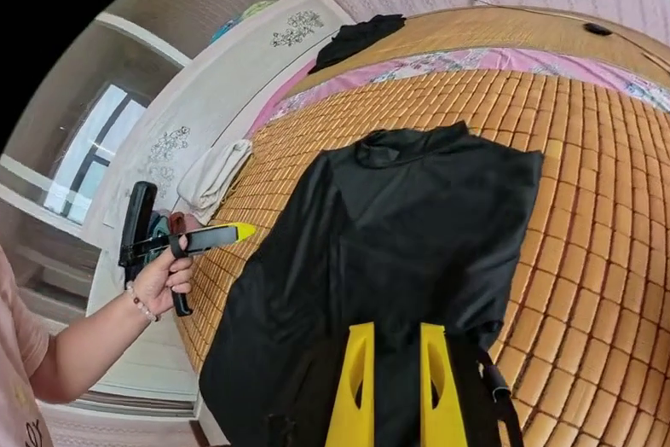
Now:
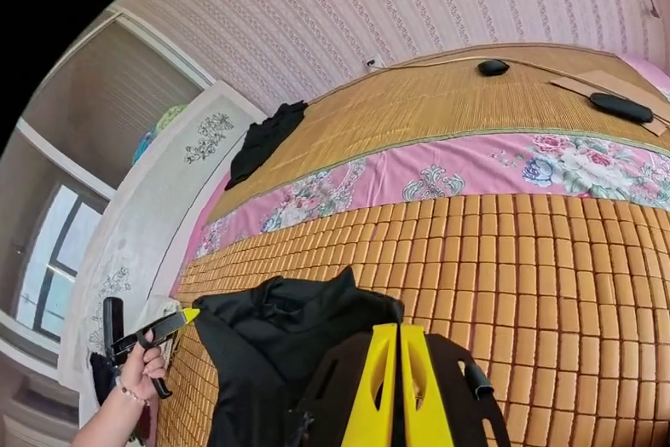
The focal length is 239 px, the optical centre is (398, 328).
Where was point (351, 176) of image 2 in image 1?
[475, 55]
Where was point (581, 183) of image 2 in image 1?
[666, 108]
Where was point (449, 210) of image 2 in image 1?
[571, 88]
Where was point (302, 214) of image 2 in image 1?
[421, 71]
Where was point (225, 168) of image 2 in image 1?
[310, 57]
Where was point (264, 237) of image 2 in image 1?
[374, 86]
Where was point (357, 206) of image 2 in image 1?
[487, 67]
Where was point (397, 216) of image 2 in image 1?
[527, 78]
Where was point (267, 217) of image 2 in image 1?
[374, 76]
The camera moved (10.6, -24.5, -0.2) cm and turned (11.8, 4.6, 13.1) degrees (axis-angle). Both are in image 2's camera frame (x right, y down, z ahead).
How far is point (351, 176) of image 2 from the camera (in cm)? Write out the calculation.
Match in image 1: (475, 55)
Lens distortion: too large to triangulate
Estimated depth ≈ 43.8 cm
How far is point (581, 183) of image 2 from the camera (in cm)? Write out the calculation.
Match in image 1: (666, 108)
Lens distortion: too large to triangulate
Estimated depth ≈ 24.2 cm
